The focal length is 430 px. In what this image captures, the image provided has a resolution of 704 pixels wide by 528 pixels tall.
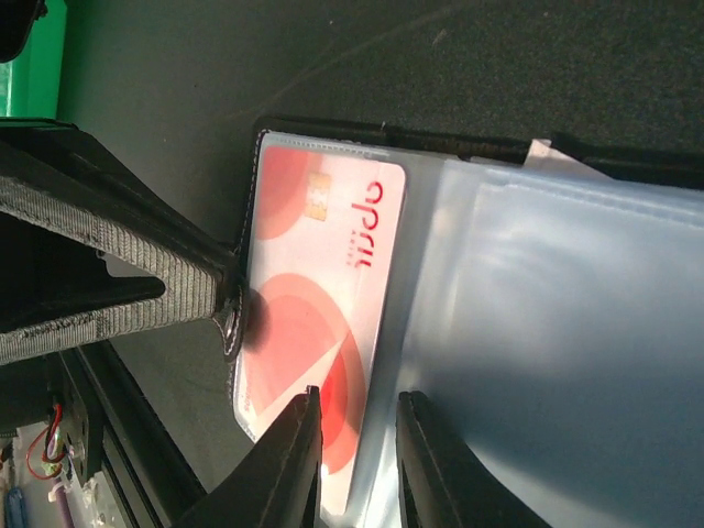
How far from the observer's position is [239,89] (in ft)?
0.487

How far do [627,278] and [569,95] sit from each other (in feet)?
0.110

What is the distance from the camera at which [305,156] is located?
0.109 metres

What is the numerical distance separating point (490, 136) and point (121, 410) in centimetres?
27.4

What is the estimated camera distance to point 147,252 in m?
0.116

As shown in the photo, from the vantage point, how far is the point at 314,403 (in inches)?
3.51

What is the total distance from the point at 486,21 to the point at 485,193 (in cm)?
3.6

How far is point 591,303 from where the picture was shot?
0.065m

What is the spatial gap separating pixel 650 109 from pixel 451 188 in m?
0.032

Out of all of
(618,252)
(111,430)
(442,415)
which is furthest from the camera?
(111,430)

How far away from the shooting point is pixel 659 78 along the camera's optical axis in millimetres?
64

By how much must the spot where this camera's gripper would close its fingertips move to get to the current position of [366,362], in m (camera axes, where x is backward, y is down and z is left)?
(-0.002, -0.011, -0.002)

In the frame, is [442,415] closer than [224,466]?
Yes

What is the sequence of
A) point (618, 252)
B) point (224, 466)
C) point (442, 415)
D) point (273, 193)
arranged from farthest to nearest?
point (224, 466), point (273, 193), point (442, 415), point (618, 252)

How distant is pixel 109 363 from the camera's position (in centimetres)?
28.6

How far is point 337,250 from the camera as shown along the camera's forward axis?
10.3cm

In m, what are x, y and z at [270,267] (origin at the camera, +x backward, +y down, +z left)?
(-0.124, 0.001, 0.022)

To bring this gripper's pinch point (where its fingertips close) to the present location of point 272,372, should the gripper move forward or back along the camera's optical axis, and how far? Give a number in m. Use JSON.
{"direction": "forward", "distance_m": 0.030}

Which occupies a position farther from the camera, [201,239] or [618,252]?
[201,239]

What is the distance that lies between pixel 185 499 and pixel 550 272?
21.4 cm

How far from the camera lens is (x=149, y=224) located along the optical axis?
11.9cm

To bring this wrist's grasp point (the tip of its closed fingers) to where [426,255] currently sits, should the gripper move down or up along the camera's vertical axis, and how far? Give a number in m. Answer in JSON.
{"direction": "up", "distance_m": 0.035}

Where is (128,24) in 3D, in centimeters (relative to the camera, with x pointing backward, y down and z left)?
(-22.2, -12.6, 11.4)

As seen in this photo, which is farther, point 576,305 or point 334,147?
point 334,147

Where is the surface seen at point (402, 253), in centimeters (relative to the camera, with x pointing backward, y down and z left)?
(-9.0, -0.2, -1.1)

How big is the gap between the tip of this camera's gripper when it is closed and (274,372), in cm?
3.8

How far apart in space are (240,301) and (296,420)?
6.0 cm
